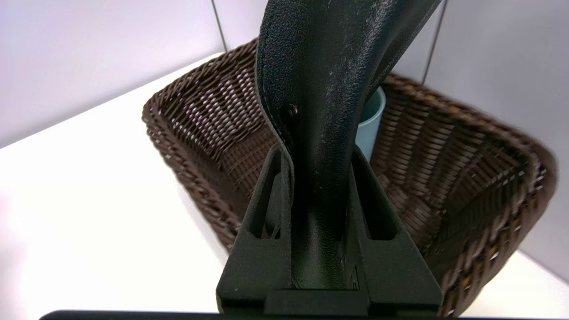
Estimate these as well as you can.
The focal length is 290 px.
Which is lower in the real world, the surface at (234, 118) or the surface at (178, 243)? surface at (178, 243)
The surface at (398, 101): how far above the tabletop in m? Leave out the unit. 0.099
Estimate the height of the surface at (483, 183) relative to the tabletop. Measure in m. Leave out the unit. 0.075
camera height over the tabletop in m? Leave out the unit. 0.259
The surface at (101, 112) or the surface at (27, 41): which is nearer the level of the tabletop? surface at (101, 112)
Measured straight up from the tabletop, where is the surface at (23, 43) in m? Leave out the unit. 0.113
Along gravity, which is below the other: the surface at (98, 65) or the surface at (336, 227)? surface at (98, 65)
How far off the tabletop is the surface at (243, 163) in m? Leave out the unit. 0.018
